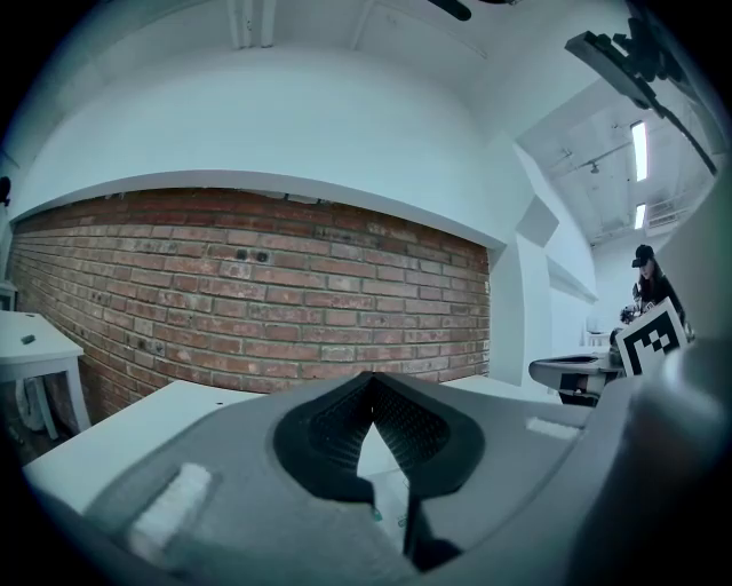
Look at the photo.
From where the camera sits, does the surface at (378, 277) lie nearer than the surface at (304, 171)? no
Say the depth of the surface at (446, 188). 23.4 in
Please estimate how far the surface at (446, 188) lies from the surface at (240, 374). 38.6 in
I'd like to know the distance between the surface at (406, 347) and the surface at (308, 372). 13.8 in
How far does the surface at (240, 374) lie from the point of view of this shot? 16.7 in
